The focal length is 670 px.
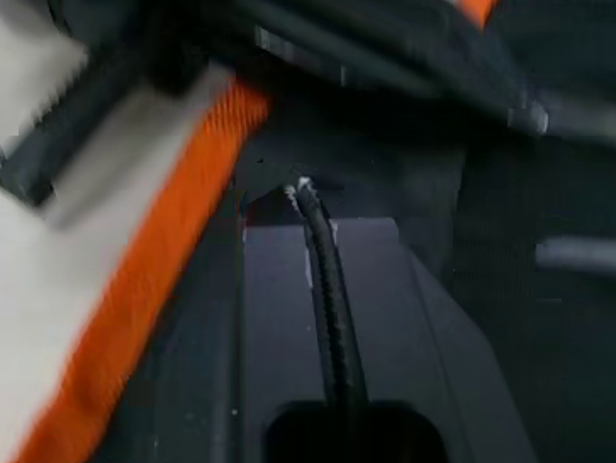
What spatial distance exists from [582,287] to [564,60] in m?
0.060

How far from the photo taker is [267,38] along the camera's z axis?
13.6cm

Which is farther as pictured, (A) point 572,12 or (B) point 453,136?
(A) point 572,12

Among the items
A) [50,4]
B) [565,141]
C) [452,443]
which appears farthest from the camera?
[565,141]

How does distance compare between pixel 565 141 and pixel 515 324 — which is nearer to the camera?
pixel 515 324

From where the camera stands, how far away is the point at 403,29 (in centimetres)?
13.6

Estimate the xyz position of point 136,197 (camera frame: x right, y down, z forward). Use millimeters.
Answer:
(-40, -8, 150)

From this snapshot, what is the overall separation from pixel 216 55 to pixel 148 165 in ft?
0.101

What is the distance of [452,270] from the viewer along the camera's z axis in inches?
5.29

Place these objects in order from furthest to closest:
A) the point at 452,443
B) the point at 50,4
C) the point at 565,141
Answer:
the point at 565,141 → the point at 50,4 → the point at 452,443

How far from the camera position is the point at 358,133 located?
0.147 metres

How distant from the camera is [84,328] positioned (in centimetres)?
12.2

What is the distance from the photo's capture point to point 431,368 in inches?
2.60

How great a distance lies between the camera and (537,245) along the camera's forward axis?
13.8 cm

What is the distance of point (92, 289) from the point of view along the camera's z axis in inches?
5.45

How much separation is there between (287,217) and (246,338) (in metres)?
0.021

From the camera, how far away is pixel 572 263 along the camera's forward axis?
13.6cm

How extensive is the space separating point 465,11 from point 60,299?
0.105 meters

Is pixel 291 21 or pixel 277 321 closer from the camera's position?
pixel 277 321

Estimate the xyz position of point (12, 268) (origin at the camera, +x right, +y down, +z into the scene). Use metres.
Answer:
(-0.064, 0.008, 0.141)

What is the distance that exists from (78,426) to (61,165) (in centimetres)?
5.1

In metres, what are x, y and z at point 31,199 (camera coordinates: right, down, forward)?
(-0.055, -0.006, 0.128)
